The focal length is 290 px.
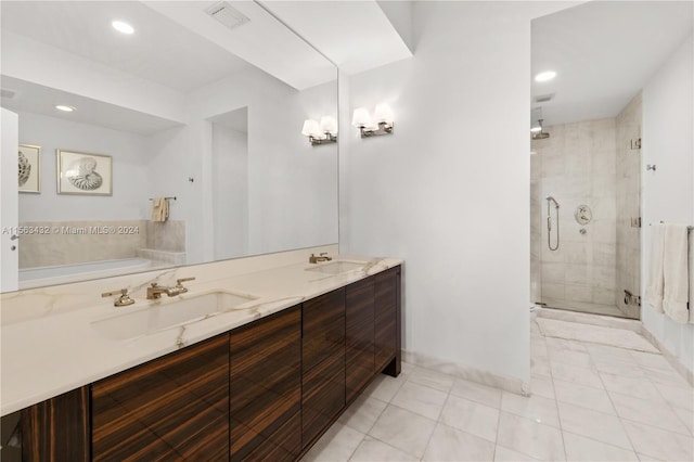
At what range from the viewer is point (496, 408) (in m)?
1.80

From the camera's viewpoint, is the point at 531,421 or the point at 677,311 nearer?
the point at 531,421

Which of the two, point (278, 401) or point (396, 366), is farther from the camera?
point (396, 366)

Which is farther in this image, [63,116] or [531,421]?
[531,421]

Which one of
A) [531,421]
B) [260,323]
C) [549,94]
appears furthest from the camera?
[549,94]

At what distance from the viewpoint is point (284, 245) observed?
81.4 inches

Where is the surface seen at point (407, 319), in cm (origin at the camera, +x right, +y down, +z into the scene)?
(48, 71, 236)

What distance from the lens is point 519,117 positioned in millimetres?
1904

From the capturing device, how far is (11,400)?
20.6 inches

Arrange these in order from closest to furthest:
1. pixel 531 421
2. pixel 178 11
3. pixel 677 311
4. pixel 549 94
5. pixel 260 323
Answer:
1. pixel 260 323
2. pixel 178 11
3. pixel 531 421
4. pixel 677 311
5. pixel 549 94

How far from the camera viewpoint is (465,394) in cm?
195

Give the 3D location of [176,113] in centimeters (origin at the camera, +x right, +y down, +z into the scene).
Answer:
(-80, -55, 138)

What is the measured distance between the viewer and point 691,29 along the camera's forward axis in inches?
79.1

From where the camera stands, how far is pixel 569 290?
4066 millimetres

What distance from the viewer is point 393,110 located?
2373mm

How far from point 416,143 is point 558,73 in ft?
5.18

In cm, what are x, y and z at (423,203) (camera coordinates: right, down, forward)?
(59, -21, 226)

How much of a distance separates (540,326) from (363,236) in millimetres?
2317

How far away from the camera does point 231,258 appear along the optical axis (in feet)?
5.42

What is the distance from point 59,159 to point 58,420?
0.91 meters

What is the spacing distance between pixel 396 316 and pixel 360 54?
202 cm

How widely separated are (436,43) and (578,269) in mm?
3672

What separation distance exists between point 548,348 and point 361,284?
214 cm
